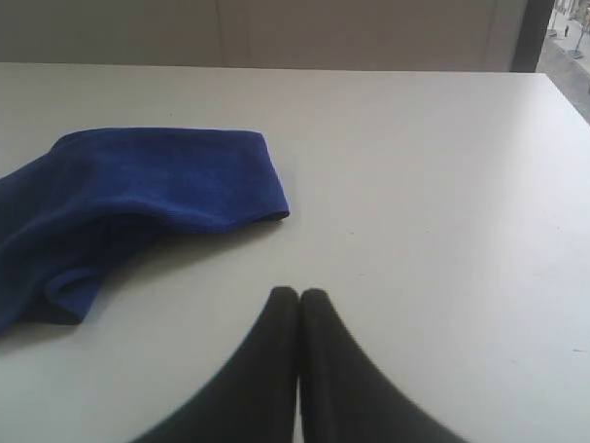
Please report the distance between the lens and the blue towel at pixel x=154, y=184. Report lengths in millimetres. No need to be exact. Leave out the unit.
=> 376
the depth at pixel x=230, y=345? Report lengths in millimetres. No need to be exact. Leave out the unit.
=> 307
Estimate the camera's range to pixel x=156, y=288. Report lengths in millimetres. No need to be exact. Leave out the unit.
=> 347
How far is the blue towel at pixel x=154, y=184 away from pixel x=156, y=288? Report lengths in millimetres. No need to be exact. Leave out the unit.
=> 83
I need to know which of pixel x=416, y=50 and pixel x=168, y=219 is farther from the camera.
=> pixel x=416, y=50
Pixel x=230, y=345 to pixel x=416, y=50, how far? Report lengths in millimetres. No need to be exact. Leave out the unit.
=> 839
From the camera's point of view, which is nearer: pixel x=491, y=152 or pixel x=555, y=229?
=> pixel x=555, y=229
